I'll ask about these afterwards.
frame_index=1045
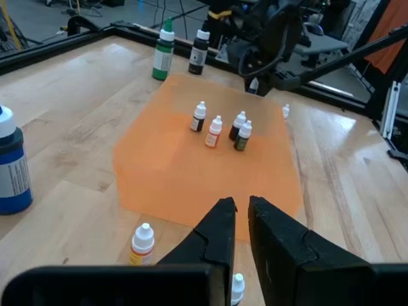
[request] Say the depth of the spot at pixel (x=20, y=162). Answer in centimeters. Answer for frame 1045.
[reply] 23.2 cm
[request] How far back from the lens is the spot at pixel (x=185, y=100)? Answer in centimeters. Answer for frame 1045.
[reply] 47.0 cm
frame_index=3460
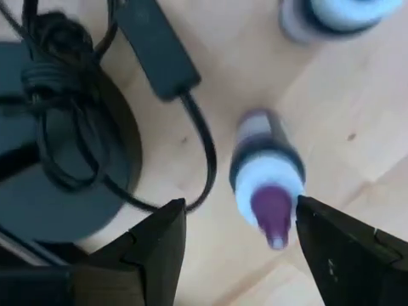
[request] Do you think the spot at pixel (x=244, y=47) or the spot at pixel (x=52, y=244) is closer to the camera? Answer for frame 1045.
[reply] The spot at pixel (x=52, y=244)
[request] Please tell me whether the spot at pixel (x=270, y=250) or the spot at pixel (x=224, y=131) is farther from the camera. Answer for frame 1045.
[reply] The spot at pixel (x=224, y=131)
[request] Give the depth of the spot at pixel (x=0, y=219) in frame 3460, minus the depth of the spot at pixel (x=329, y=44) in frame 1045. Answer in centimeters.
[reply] -94.8 cm
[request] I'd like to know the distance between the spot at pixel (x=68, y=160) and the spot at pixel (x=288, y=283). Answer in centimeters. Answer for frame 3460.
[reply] 19.9 cm
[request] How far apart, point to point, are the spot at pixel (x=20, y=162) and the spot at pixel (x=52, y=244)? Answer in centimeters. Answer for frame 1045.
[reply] 7.5 cm
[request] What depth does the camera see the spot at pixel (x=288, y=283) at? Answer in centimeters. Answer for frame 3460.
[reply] 23.1 cm
